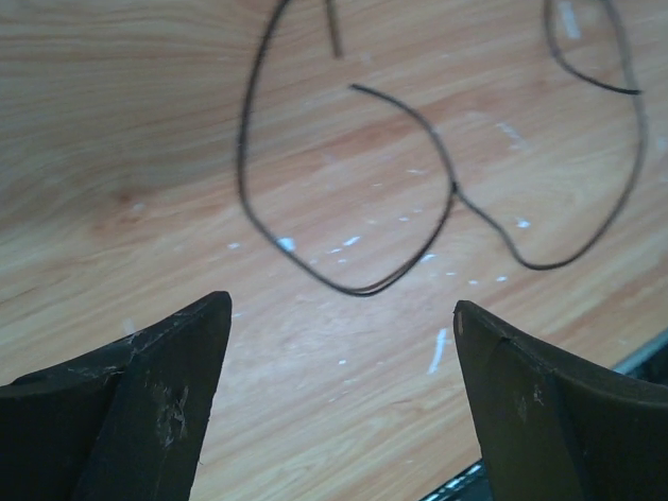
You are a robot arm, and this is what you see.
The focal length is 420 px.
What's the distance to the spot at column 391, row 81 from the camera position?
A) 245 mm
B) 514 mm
A
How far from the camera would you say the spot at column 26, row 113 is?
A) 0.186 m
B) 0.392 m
A
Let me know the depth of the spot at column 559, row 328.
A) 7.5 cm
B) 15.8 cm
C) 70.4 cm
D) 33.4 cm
D
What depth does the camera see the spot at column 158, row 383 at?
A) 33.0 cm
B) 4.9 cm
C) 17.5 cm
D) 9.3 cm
D
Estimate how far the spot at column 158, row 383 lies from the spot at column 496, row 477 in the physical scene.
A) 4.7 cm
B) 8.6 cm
B
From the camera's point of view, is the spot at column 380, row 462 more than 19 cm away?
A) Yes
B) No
A
